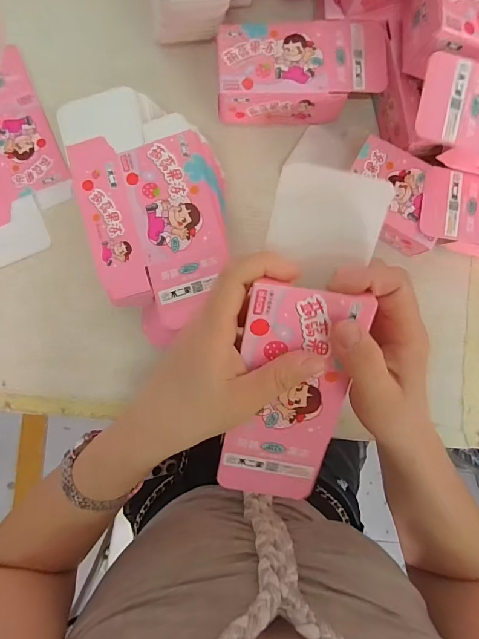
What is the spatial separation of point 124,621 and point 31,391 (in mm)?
252

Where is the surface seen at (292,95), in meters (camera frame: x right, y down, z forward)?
(0.052, -0.219, 0.364)

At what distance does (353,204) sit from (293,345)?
3.68 inches

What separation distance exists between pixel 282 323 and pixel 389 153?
0.801 ft

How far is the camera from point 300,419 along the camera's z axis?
0.24 m

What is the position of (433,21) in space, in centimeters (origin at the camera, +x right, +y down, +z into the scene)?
(15.7, -24.1, 30.0)

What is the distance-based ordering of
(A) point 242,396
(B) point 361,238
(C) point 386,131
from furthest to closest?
(C) point 386,131 > (B) point 361,238 > (A) point 242,396

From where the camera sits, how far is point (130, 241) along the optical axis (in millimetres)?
325

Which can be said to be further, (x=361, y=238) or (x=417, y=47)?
(x=417, y=47)

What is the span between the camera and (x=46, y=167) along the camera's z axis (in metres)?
0.40

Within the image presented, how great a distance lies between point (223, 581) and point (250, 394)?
13.4 centimetres

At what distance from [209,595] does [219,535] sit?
1.78 inches

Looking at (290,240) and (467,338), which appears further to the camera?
(467,338)

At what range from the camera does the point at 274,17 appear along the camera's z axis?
42.3 cm

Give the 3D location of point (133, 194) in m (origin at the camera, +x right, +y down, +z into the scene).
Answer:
(-0.092, -0.109, 0.325)

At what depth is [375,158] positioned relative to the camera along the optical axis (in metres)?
0.35

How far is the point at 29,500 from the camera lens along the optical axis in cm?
29.8

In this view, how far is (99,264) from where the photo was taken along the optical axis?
322mm

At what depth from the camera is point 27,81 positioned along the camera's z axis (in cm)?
40.1

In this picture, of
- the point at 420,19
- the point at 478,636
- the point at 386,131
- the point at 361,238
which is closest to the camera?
the point at 361,238

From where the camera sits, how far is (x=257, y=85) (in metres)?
0.35

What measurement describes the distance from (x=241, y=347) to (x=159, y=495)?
34.1cm

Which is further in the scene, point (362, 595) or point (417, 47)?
point (417, 47)
